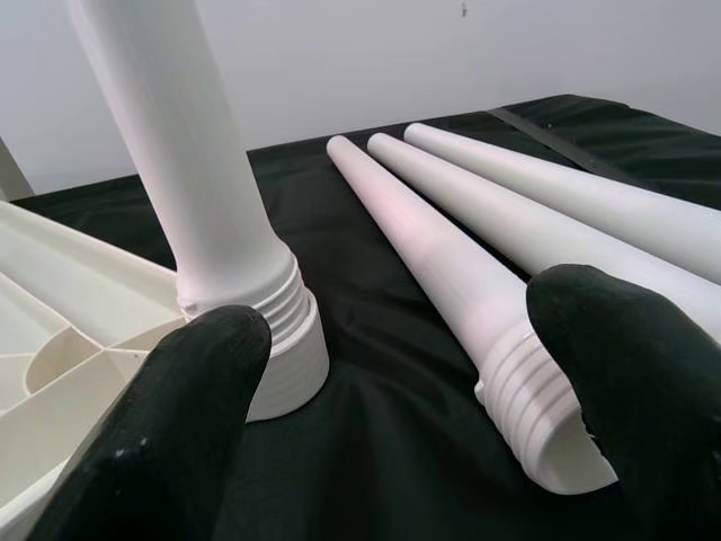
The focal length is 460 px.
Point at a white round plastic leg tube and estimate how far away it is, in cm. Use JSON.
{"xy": [147, 47], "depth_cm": 12.0}
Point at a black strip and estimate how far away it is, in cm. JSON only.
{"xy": [589, 162], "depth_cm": 39.6}
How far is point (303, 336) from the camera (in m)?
0.180
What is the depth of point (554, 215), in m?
0.219
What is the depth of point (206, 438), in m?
0.068
